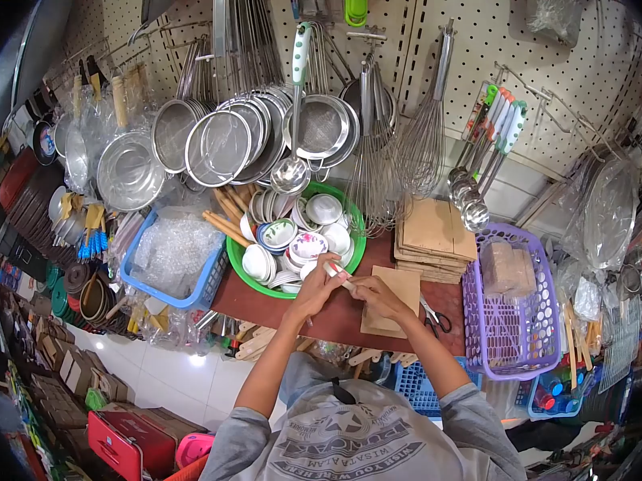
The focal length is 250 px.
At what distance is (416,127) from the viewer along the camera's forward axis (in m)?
0.44

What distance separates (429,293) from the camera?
65.1 centimetres

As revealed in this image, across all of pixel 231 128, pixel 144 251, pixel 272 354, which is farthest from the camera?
pixel 144 251

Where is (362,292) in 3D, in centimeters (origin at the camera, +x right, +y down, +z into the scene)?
(7.2, 9.1, 42.3)

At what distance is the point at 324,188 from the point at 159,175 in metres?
0.44

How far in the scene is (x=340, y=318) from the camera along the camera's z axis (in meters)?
0.62

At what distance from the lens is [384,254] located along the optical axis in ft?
2.42

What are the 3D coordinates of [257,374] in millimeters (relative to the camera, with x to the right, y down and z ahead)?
(-113, 237, 380)

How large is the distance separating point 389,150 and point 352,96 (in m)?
0.16

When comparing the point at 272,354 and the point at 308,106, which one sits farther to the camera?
the point at 272,354

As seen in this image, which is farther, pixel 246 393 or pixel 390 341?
pixel 390 341

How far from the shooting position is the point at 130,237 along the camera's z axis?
61.5 centimetres

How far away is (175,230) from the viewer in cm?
57.0

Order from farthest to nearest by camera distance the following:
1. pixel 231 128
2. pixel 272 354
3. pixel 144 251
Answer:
pixel 144 251 > pixel 272 354 > pixel 231 128

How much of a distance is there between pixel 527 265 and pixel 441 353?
1.635 feet

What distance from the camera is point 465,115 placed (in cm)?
39.7

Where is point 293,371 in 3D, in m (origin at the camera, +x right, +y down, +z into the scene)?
(-0.094, 0.431, 0.726)

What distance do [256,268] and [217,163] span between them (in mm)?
278

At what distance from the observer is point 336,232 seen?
0.61 m

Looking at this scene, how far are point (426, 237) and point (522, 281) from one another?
36.7 centimetres

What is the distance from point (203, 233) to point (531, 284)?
96.1cm

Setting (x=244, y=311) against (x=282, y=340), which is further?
(x=244, y=311)

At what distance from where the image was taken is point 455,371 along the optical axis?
0.35 meters
